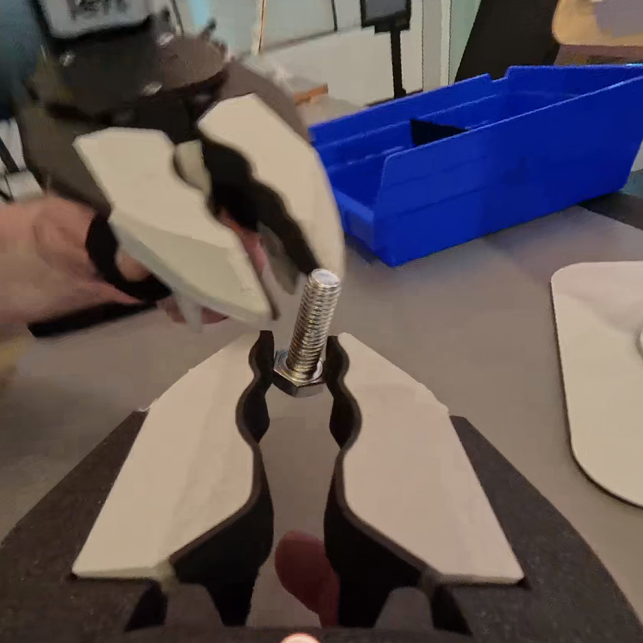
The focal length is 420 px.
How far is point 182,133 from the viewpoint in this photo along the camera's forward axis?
174 millimetres

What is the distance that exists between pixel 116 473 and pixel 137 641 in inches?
1.31

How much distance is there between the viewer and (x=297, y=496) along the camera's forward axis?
0.215 meters

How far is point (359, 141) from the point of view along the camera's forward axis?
545 millimetres

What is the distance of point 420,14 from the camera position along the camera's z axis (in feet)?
15.746

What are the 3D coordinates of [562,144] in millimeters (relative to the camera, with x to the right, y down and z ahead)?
(210, -150, 407)

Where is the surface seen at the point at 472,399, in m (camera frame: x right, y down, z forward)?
(0.091, 0.050, 0.257)

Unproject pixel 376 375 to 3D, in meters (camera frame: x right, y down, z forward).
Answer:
(0.013, 0.015, 0.106)

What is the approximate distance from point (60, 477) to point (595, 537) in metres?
0.299

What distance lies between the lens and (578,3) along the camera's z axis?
27.9cm

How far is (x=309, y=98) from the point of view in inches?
70.75

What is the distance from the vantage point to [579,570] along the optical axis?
0.061 m

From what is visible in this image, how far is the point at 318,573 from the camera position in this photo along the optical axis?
0.121m

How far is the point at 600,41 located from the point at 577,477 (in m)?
0.227

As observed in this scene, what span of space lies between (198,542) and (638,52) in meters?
0.293

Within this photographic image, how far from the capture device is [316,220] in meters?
0.128
